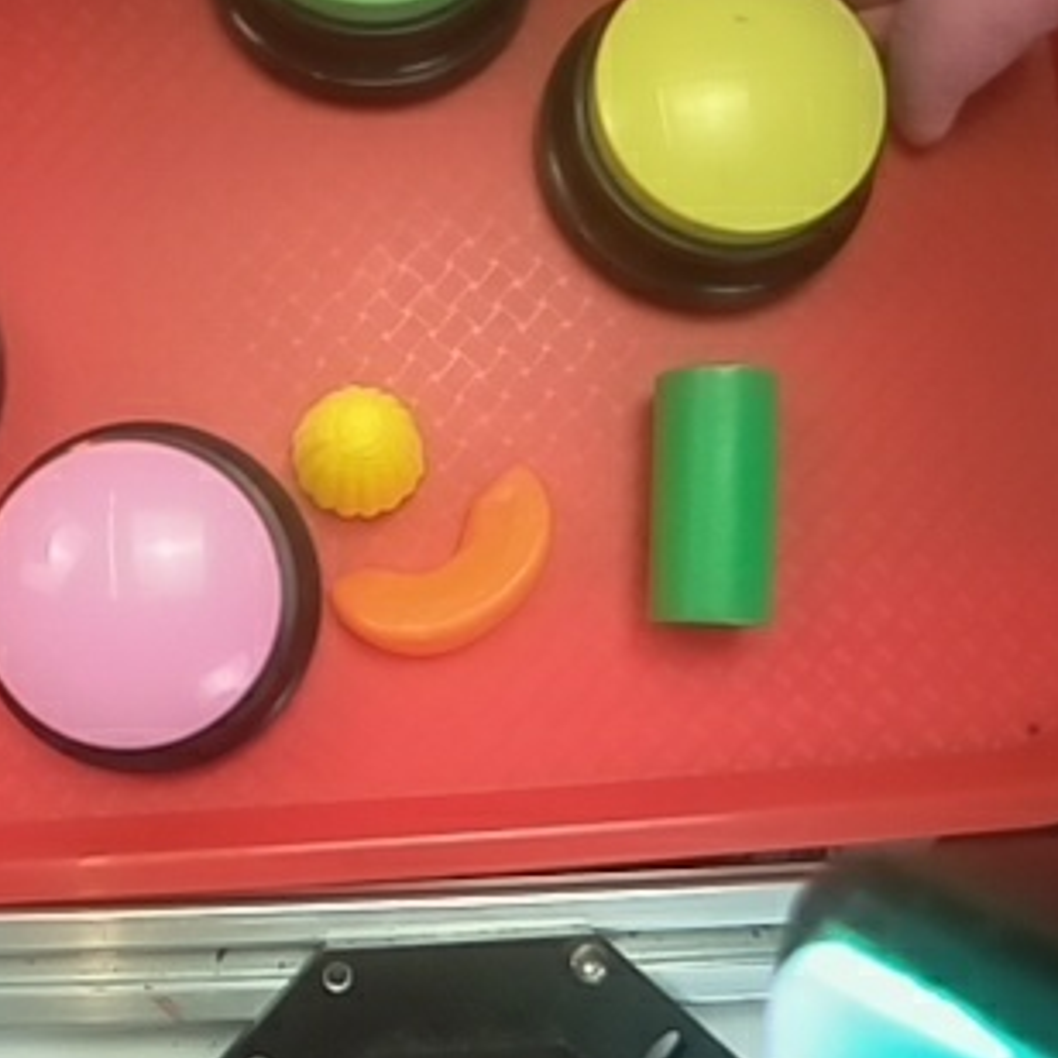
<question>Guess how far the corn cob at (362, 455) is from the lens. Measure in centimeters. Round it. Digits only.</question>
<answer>27</answer>
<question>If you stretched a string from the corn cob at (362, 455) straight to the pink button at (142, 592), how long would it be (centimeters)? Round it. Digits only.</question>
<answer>6</answer>
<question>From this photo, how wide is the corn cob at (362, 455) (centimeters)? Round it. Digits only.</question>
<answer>3</answer>
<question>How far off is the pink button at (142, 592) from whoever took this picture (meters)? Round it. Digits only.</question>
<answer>0.26</answer>
